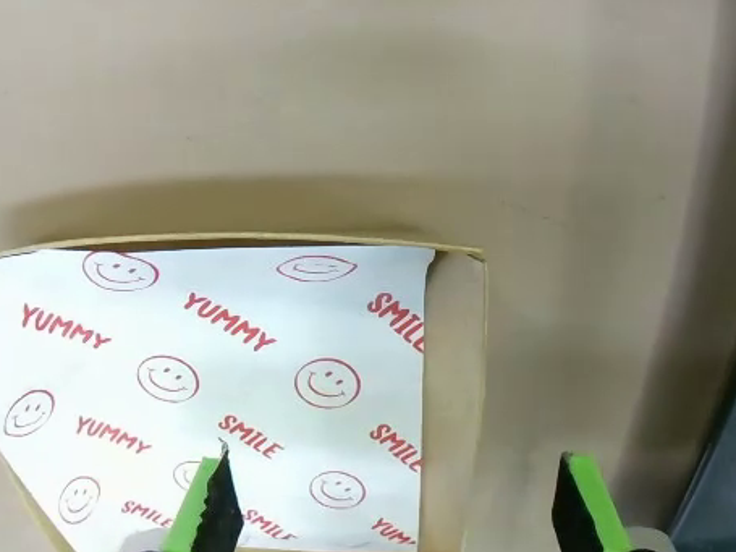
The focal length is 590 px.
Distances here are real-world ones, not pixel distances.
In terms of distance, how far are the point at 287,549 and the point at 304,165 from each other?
138 mm

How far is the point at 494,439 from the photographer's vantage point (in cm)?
16.6

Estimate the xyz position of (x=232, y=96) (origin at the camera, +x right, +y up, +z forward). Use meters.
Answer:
(-0.030, 0.039, 0.123)

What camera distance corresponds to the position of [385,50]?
117 millimetres

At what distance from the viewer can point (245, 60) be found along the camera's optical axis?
119 millimetres

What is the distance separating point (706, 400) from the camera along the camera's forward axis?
0.157 m

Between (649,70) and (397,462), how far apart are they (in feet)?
0.416

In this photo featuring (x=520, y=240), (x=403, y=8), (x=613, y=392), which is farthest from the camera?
(x=613, y=392)

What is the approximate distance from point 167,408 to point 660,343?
0.465ft

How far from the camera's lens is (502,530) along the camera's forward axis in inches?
7.28

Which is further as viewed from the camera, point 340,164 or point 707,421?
point 707,421

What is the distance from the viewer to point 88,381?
0.151 meters

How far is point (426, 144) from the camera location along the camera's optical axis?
0.416ft

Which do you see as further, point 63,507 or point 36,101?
point 63,507

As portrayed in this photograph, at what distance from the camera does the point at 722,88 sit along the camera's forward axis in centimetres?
11.5

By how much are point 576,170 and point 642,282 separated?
0.037 meters

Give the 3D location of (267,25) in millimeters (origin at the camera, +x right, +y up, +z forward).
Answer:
(-21, 53, 115)

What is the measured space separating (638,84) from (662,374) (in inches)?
3.29

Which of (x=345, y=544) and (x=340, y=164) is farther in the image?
(x=345, y=544)

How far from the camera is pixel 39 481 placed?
0.150 meters

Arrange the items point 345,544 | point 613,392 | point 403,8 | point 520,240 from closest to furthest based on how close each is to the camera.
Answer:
point 403,8 → point 520,240 → point 613,392 → point 345,544

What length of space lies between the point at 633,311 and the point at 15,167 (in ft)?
0.544

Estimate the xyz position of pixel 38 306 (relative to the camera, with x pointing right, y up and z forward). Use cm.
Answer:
(-8.2, -0.7, 13.0)
